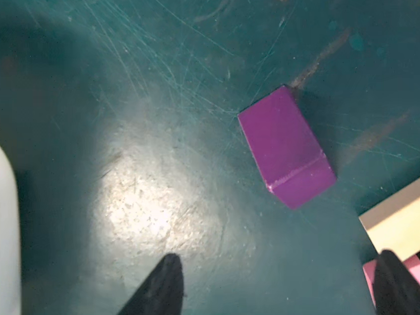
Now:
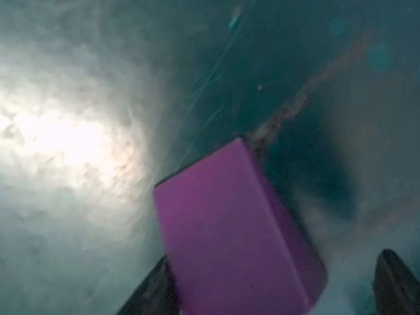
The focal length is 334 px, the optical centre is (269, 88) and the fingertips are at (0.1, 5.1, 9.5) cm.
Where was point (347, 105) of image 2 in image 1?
[341, 68]
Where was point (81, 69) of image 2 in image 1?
[207, 48]
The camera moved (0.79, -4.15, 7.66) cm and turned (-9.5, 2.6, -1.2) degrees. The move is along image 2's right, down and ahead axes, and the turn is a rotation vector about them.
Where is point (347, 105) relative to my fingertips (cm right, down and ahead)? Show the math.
In image 1: (341, 68)
Lens distortion: small
With the camera's turn undone = (341, 68) rotated by (9.5, -2.6, 1.2) degrees = (328, 13)
Parallax in y = 13 − 105 = -92 px
Pixels from centre = 13 − 88 = -75 px
Depth = (focal length × move down − pixels from centre × move ahead) / parallax = (334 × (-4.15) − (-75) × 7.66) / (-92) = (-1386.1 − (-574.5)) / (-92) = -811.6 / (-92) = 8.8 cm
Right of the camera = (x − centre x) × depth / focal length = (347 − 269) × 8.8 / 334 = 2.1 cm
Down from the camera = (y − centre y) × depth / focal length = (105 − 88) × 8.8 / 334 = 0.4 cm
From the fingertips = (right, down, depth) − fingertips = (2.1, 0.4, 8.8) − (0.1, 5.1, 9.5) = (2.0, -4.7, -0.7) cm
Between the fingers? no
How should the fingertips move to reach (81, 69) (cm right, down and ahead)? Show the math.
In image 1: (207, 48)
Lens distortion: small
With the camera's turn undone = (207, 48) rotated by (9.5, -2.6, 1.2) degrees = (190, -12)
Parallax in x = 190 − 81 = 109 px
Pixels from centre = 190 − 269 = -79 px
Depth = (focal length × move right − pixels from centre × move ahead) / parallax = (334 × 0.79 − (-79) × 7.66) / 109 = (263.86 − (-605.14)) / 109 = 869 / 109 = 8.0 cm
Right of the camera = (x − centre x) × depth / focal length = (81 − 269) × 8.0 / 334 = -4.5 cm
Down from the camera = (y − centre y) × depth / focal length = (69 − 88) × 8.0 / 334 = -0.5 cm
From the fingertips = (right, down, depth) − fingertips = (-4.5, -0.5, 8.0) − (0.1, 5.1, 9.5) = (-4.6, -5.6, -1.5) cm
Between the fingers? no
